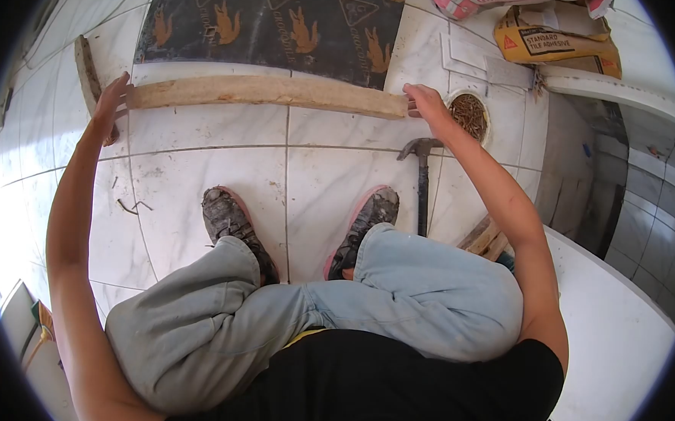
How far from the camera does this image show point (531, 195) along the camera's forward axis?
0.739m

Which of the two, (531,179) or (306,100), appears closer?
(306,100)

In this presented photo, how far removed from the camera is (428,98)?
0.379m

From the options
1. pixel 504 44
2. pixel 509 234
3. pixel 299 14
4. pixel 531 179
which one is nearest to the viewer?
pixel 509 234

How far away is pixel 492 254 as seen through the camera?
2.297ft

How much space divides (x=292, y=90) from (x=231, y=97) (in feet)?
0.363

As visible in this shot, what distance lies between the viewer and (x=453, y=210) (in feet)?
2.143

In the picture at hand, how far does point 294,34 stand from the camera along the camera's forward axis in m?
0.371

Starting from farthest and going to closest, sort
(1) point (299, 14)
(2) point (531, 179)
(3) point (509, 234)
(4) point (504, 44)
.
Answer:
(2) point (531, 179), (4) point (504, 44), (1) point (299, 14), (3) point (509, 234)

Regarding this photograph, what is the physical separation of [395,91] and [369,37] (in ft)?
0.474

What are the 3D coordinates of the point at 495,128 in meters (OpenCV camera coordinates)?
(0.503, -0.261, 0.591)

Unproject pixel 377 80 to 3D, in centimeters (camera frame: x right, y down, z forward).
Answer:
(8.8, -28.7, 45.5)

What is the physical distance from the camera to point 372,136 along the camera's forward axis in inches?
20.18

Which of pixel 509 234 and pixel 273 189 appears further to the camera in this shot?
pixel 273 189

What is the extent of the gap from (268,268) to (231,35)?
49.8cm

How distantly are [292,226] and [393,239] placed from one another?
0.850 ft

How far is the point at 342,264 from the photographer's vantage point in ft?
1.672

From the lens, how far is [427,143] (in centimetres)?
51.8

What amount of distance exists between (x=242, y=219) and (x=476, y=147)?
47.3 cm

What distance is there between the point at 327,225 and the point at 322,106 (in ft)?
0.916

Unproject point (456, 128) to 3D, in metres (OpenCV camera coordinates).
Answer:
(0.209, -0.143, 0.358)

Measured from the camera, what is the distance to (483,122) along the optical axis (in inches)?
21.89

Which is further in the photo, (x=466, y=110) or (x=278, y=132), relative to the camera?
(x=466, y=110)
